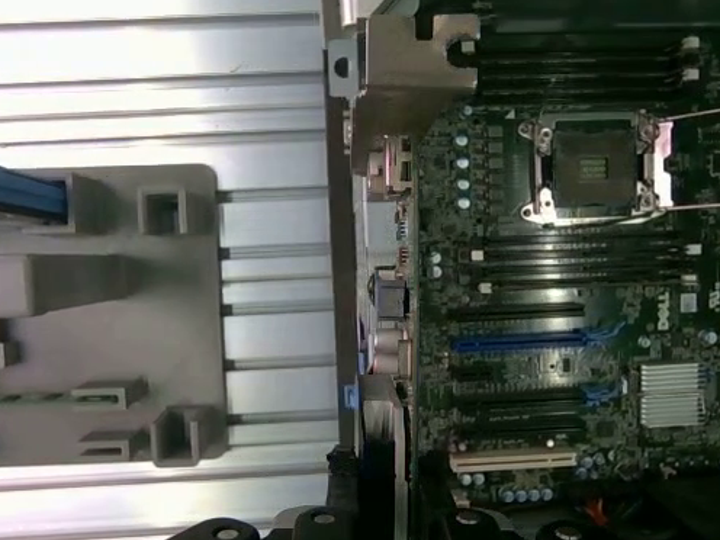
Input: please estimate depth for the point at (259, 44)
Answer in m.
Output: 0.402 m
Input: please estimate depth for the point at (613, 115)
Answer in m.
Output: 0.389 m
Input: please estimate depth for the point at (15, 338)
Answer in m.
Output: 0.392 m
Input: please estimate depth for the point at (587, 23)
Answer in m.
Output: 0.379 m
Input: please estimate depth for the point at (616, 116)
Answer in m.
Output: 0.389 m
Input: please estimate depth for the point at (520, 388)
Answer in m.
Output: 0.393 m
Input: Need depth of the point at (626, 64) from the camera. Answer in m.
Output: 0.387 m
